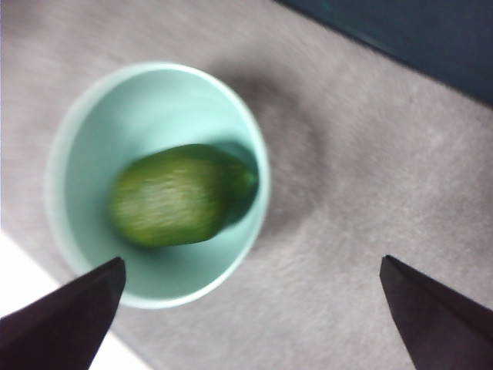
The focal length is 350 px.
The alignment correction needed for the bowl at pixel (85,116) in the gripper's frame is 88mm to the left and 39mm up.
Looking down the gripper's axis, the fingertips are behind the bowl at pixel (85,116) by 79mm.
